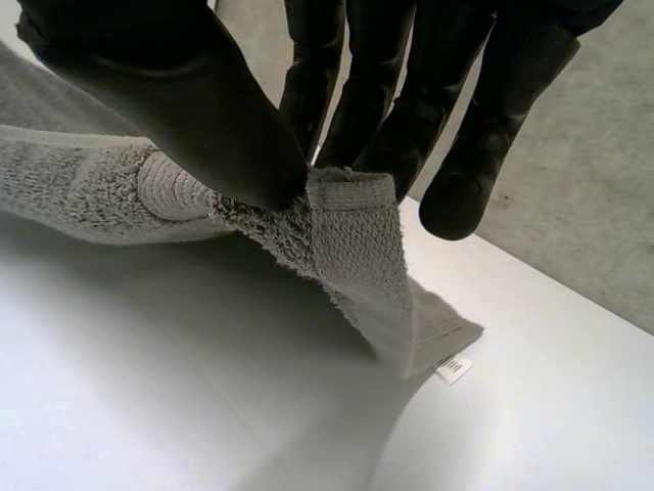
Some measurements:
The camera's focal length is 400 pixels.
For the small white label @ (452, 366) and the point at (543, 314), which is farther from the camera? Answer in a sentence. Of the small white label @ (452, 366) and the point at (543, 314), the more distant from the viewpoint is the point at (543, 314).
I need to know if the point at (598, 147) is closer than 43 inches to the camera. Yes.
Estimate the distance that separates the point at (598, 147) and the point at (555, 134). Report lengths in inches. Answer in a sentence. The real-world distance between the point at (598, 147) and the point at (555, 134) is approximately 2.3 inches.
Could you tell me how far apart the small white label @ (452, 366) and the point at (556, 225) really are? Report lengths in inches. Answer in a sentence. The distance separating the small white label @ (452, 366) and the point at (556, 225) is roughly 13.8 inches.
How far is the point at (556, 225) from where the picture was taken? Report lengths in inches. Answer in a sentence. The point at (556, 225) lies at roughly 23.9 inches from the camera.
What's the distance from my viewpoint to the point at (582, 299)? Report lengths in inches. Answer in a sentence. From the viewpoint of this photo, the point at (582, 299) is 23.3 inches away.
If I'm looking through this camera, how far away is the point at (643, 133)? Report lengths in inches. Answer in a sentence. From the viewpoint of this photo, the point at (643, 133) is 20.6 inches away.
